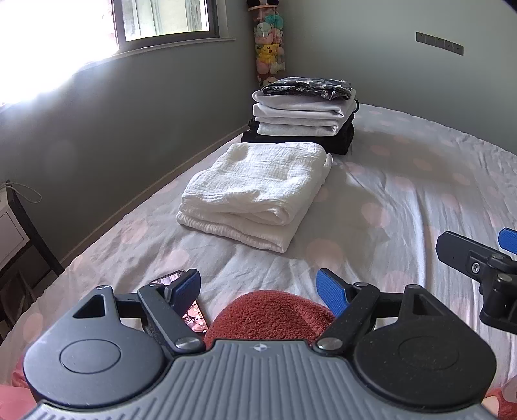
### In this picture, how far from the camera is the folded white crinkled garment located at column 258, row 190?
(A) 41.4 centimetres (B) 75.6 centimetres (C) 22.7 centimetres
A

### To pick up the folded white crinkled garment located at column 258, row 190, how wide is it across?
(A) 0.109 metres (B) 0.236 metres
B

